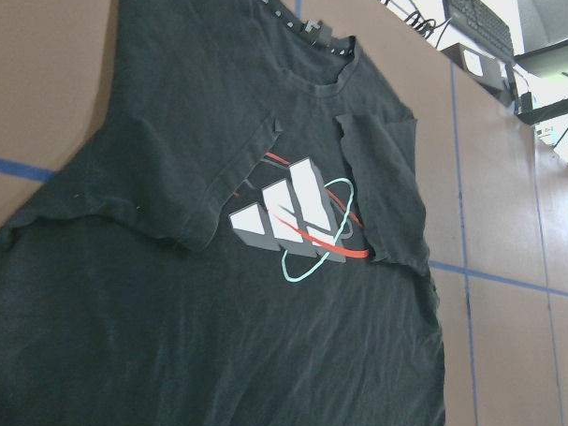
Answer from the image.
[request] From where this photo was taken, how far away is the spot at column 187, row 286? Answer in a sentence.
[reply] From where the picture was taken, the spot at column 187, row 286 is about 14.2 inches away.
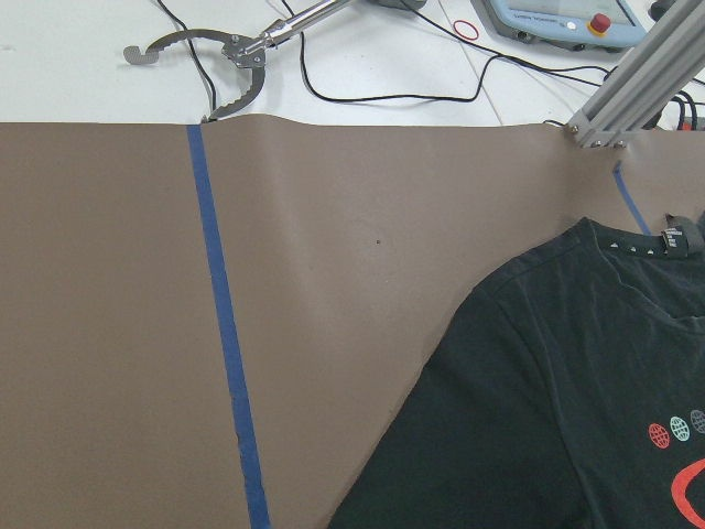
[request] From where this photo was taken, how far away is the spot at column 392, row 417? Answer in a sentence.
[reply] From where the picture was taken, the spot at column 392, row 417 is about 12.7 inches away.
